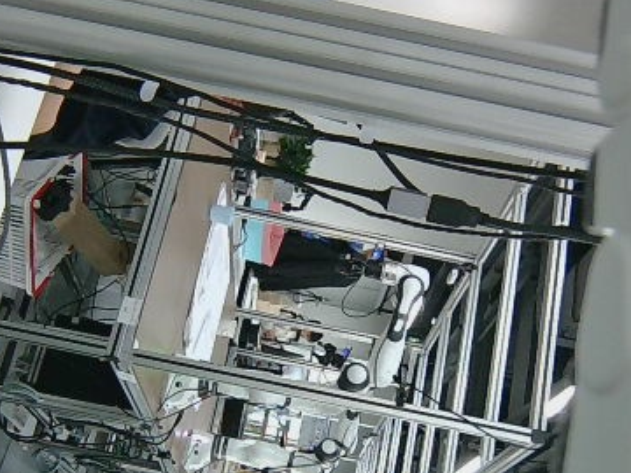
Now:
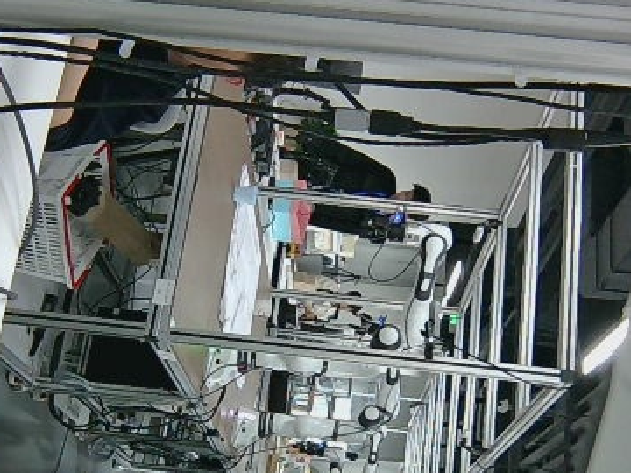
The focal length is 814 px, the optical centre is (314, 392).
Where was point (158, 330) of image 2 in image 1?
[120, 350]
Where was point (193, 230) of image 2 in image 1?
[166, 250]
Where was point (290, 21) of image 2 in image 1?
[350, 85]
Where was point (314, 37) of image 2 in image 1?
[377, 107]
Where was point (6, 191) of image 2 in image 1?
out of view
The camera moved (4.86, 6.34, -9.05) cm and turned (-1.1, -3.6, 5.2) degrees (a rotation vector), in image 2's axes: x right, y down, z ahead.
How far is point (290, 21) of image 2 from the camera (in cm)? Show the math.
Match in image 1: (350, 85)
Lens distortion: small
With the camera's turn undone = (350, 85) rotated by (1.1, 3.6, -5.2) degrees = (373, 61)
Parallax in x = 373 - 290 = 83 px
Pixels from centre = 373 - 314 = 59 px
Depth = (focal length × move right - pixels from centre × move ahead) / parallax = (814 × 4.86 - 59 × (-9.05)) / 83 = (3956.04 - (-533.95)) / 83 = 4489.99 / 83 = 54.1 cm
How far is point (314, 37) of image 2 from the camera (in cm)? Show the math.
Match in image 1: (377, 107)
Lens distortion: small
With the camera's turn undone = (377, 107) rotated by (1.1, 3.6, -5.2) degrees = (402, 81)
Parallax in x = 402 - 314 = 88 px
Pixels from centre = 402 - 314 = 88 px
Depth = (focal length × move right - pixels from centre × move ahead) / parallax = (814 × 4.86 - 88 × (-9.05)) / 88 = (3956.04 - (-796.4)) / 88 = 4752.44 / 88 = 54.0 cm
